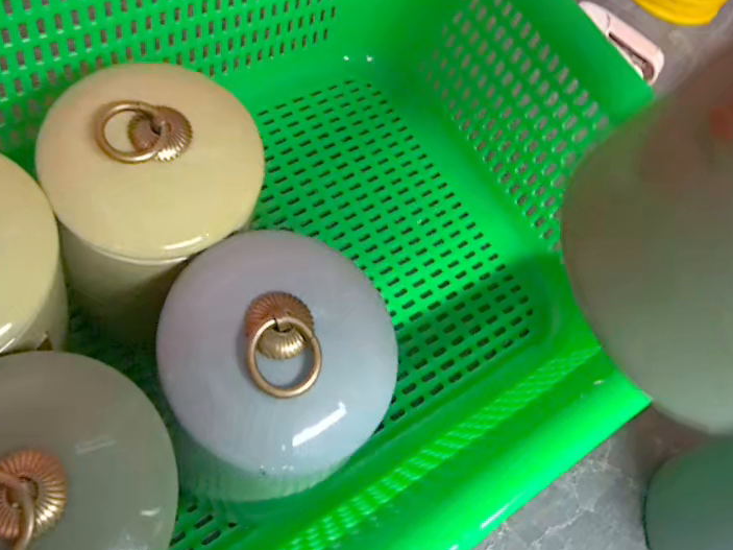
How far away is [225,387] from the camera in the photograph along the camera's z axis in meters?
0.221

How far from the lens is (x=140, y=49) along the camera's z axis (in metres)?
0.327

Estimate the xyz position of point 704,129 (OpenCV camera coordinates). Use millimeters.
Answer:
(73, -30, 155)

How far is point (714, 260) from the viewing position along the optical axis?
0.153m

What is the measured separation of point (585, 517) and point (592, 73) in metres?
0.192

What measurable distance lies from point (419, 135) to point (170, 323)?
22.0 cm

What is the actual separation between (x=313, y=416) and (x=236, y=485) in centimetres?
3.7

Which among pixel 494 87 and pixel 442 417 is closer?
pixel 442 417

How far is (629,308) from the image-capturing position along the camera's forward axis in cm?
17.2

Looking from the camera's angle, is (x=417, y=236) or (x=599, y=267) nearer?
(x=599, y=267)

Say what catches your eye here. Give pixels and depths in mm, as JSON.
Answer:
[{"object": "pale blue canister", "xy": [277, 341], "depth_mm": 224}, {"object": "olive-grey canister", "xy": [18, 504], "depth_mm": 182}]

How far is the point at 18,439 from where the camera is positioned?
193mm

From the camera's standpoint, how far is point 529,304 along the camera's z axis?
1.226 feet

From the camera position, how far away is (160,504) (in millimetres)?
202

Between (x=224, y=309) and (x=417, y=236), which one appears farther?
(x=417, y=236)

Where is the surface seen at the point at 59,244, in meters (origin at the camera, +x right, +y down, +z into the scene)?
(-0.112, -0.011, 0.250)

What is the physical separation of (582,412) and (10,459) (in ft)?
0.572

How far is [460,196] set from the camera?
1.291ft
